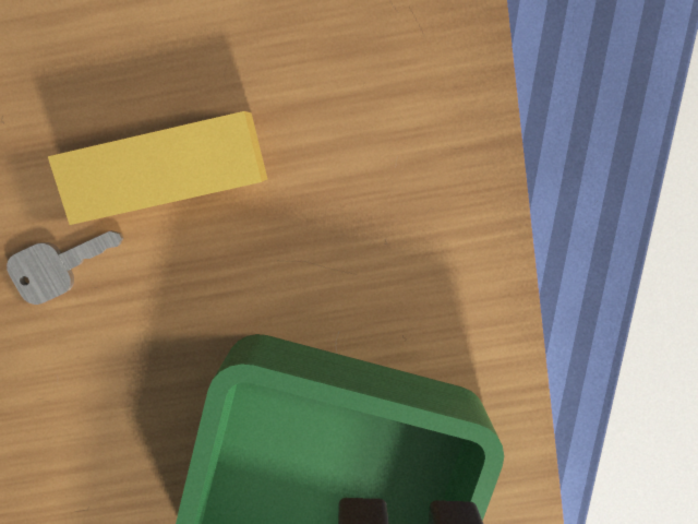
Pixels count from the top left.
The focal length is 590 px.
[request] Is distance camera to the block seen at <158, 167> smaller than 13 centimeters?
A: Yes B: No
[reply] B: No
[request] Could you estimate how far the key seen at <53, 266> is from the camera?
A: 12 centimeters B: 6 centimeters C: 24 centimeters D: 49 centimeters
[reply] C: 24 centimeters
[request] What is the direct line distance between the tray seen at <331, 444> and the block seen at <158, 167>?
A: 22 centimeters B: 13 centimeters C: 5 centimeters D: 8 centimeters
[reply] B: 13 centimeters
